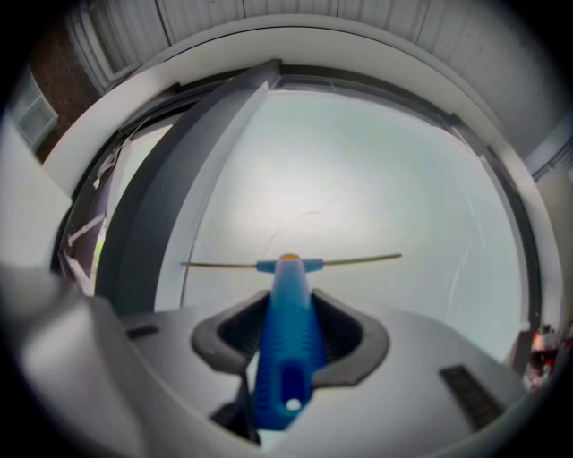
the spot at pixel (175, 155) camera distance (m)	0.144
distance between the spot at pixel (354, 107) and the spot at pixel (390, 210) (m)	0.496
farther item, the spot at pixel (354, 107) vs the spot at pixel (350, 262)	spot at pixel (354, 107)
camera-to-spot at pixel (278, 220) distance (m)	0.223
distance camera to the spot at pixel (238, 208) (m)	0.233
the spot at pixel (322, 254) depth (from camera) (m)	0.200
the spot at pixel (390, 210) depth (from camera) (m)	0.229
